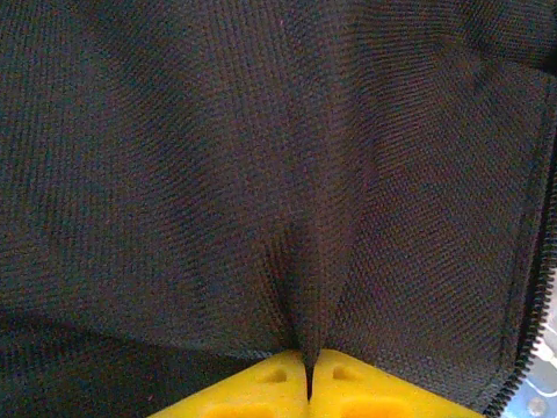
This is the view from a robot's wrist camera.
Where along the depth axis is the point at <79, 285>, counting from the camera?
From the lens, the point at <79, 285> is about 85mm away.
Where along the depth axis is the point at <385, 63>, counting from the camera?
From the lens, the point at <385, 63> is about 101mm away.
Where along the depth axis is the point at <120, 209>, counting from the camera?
From the lens, the point at <120, 209> is about 89mm away.
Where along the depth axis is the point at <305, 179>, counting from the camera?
From the lens, the point at <305, 179> is about 88mm away.
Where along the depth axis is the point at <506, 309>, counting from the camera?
From the lens, the point at <506, 309> is about 99mm away.
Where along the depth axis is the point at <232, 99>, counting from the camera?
From the lens, the point at <232, 99> is about 86mm away.
